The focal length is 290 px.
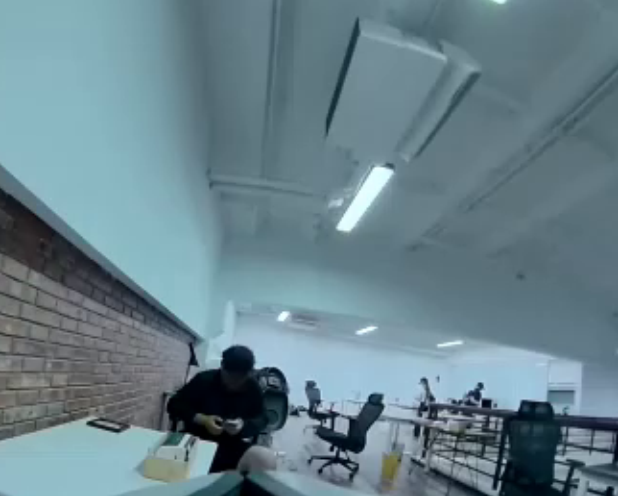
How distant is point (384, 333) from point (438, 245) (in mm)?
1970

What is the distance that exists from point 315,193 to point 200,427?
2.277m

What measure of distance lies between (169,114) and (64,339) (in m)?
1.298

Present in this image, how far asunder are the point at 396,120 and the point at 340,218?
154.5 centimetres

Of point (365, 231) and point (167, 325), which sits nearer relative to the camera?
point (167, 325)

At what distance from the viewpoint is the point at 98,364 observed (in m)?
1.100

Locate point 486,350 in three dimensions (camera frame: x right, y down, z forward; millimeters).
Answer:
(3846, 1938, 5625)

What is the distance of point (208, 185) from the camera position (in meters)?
2.768

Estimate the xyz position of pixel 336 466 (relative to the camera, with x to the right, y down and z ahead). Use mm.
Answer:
(497, 2808, 3146)

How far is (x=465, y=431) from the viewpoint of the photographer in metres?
2.762

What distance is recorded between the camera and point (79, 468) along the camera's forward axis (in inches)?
17.20

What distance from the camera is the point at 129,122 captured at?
1.062 m

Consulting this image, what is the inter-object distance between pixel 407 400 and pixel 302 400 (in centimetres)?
213.0

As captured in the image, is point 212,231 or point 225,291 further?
point 225,291

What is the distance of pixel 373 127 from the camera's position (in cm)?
209.3

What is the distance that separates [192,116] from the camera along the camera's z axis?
1950 millimetres

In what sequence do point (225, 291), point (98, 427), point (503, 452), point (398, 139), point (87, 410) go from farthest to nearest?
point (225, 291) > point (503, 452) > point (398, 139) > point (87, 410) > point (98, 427)

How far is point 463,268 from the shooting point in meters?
4.861

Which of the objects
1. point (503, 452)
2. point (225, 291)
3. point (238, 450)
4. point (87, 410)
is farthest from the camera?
point (225, 291)

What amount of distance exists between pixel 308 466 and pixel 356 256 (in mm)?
3087

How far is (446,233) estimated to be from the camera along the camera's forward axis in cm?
432.7

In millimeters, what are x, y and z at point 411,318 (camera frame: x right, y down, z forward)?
(1615, 1020, 4410)

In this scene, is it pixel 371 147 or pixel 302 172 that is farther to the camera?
pixel 302 172
